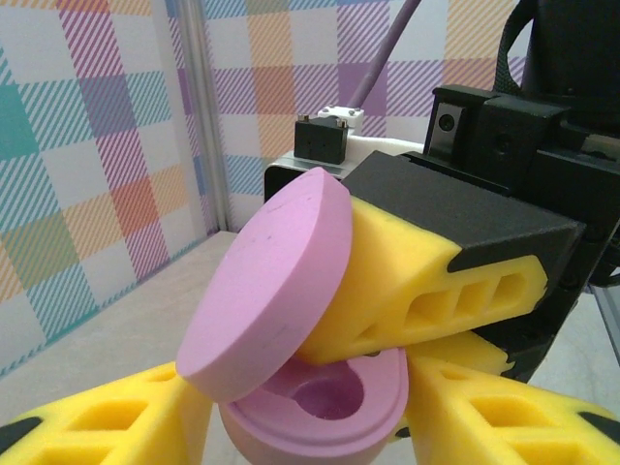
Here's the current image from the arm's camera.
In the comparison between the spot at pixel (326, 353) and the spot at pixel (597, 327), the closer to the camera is the spot at pixel (326, 353).
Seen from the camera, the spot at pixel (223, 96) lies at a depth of 787 mm.
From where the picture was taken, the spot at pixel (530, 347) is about 108 mm away.
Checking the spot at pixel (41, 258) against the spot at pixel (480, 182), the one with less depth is the spot at pixel (480, 182).
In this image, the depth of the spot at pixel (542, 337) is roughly 112 mm.
